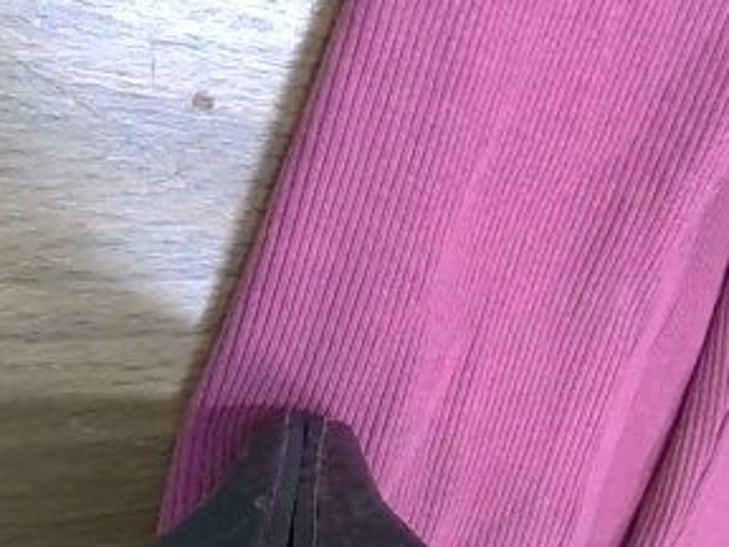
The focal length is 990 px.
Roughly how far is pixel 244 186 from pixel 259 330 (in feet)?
0.068

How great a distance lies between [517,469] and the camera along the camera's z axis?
0.574 feet

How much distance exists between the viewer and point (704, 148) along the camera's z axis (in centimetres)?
17.6

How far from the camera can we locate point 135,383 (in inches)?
5.37

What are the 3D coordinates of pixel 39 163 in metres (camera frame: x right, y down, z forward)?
(-0.040, -0.013, 0.122)

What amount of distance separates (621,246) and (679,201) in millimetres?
13

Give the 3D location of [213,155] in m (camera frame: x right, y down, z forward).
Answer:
(-0.020, -0.016, 0.135)

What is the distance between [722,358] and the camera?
0.648 ft

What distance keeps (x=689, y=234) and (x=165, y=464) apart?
10.4 cm

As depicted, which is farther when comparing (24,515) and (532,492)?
(532,492)

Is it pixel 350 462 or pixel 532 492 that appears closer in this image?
pixel 350 462

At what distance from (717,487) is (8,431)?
0.145 m

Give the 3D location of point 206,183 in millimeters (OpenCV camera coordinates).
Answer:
(-21, -12, 135)

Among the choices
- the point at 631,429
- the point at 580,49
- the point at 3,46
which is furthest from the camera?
the point at 631,429

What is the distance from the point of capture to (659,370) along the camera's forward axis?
193 millimetres

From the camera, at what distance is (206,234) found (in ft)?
0.449

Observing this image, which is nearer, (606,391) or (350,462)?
(350,462)

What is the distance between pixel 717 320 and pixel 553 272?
4.9cm

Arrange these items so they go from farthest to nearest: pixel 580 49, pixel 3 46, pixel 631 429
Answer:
1. pixel 631 429
2. pixel 580 49
3. pixel 3 46

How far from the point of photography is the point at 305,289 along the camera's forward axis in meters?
0.144

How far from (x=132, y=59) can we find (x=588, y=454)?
108 millimetres

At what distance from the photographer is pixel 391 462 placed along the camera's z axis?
15.9 centimetres

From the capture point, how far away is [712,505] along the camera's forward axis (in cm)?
20.6
